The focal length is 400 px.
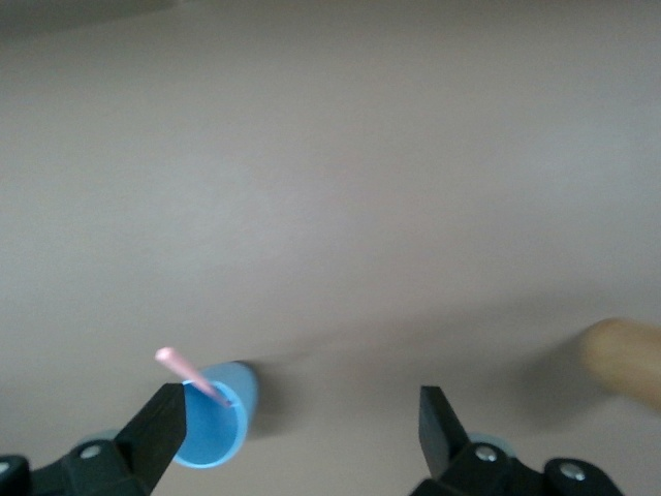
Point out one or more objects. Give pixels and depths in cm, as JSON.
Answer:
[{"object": "chopstick", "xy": [191, 374], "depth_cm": 32.0}, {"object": "cup", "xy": [215, 430], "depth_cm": 39.5}, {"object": "wooden holder", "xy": [622, 357], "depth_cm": 38.2}]

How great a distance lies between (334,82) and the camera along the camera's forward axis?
45.2 centimetres

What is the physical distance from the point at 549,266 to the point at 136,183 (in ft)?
1.57

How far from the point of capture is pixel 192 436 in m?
0.38

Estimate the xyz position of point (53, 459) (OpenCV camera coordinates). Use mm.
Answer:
(-325, 244, 460)

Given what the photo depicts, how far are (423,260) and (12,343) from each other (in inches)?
19.11

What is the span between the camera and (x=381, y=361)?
450 mm

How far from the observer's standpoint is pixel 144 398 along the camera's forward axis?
18.02 inches

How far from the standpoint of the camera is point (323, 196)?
0.45 metres

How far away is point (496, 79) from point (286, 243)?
0.30 m

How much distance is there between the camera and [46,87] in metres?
0.46

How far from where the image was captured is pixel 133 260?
1.503 ft

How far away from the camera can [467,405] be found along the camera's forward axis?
44.7cm

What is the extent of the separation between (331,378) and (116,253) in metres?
0.29

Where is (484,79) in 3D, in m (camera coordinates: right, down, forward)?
(0.171, -0.192, 0.447)
